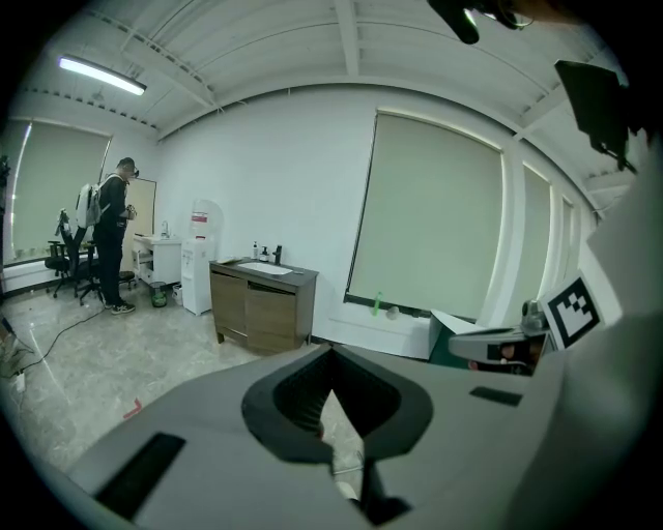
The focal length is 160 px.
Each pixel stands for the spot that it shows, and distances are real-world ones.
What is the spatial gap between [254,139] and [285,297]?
1780mm

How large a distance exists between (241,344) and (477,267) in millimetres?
2492

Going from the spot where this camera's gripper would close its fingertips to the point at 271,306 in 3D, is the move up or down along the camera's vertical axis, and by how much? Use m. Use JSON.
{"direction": "down", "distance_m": 0.215}

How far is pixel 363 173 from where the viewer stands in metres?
1.239

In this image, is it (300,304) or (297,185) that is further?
(297,185)

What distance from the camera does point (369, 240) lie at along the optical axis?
4.830 ft

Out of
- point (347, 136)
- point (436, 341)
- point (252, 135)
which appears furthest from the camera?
point (252, 135)

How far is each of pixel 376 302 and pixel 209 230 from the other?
1985mm

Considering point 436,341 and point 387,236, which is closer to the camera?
point 436,341

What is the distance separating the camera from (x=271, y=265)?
1351 mm

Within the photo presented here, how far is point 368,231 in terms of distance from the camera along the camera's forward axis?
57.55 inches

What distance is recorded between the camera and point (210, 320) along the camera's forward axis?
147.4cm

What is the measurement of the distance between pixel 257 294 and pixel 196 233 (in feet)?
4.014

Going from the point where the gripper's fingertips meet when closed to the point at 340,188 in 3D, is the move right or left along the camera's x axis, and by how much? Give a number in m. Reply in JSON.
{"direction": "right", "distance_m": 0.076}

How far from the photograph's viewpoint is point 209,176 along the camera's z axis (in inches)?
60.66

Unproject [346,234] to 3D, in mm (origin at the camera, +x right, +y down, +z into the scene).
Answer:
(137, -281, 1330)

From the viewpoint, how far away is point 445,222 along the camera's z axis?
131.2cm

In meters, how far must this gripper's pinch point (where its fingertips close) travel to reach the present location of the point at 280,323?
1.023

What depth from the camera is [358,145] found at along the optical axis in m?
1.211

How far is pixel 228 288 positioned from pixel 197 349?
2.214ft

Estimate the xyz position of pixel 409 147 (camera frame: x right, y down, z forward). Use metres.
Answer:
(0.803, -1.218, 1.265)

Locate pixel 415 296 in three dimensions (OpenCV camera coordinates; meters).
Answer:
(0.859, 0.300, 1.451)

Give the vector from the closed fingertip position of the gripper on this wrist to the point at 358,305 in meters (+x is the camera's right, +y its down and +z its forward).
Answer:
(0.291, 0.361, 1.503)

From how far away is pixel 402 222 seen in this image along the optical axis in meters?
1.391

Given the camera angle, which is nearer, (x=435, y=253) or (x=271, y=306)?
(x=271, y=306)

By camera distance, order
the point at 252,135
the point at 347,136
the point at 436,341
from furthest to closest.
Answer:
the point at 252,135 → the point at 347,136 → the point at 436,341

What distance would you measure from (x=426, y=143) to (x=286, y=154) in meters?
1.444
